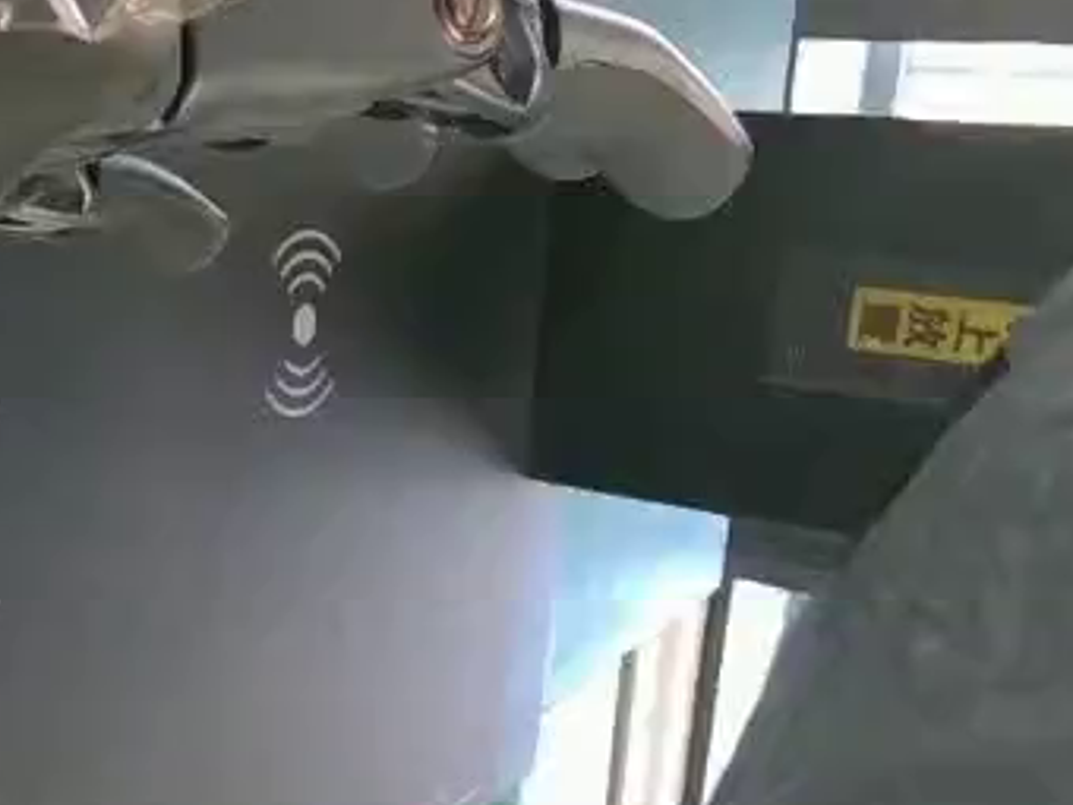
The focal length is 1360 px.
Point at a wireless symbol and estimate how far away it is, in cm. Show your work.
Pixel: (307, 254)
Edge pixels: (300, 418), (305, 232)
Span in pixels = sqrt((305 - 300)^2 + (418 - 232)^2) = 186 px
Real span: about 5.5 cm
Depth = focal length * real span / span in pixels = 1360 * 5.5 / 186 = 40.2 cm
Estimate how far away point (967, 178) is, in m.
0.43
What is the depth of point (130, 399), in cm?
33.5
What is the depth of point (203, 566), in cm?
37.6
